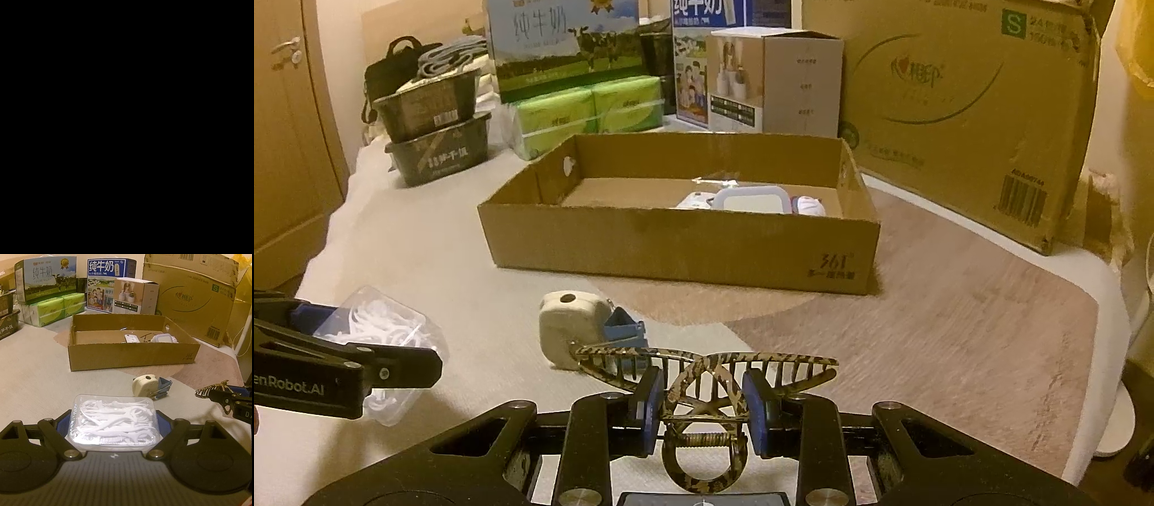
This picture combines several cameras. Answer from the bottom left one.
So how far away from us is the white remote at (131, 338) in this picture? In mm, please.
approx. 419 mm
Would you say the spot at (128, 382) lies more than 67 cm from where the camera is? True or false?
false
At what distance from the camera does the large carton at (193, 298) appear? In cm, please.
approx. 46.2 cm
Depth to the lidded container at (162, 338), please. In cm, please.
approx. 35.8 cm
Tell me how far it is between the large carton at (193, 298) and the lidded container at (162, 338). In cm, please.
approx. 29.5 cm
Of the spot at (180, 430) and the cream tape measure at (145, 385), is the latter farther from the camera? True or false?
true
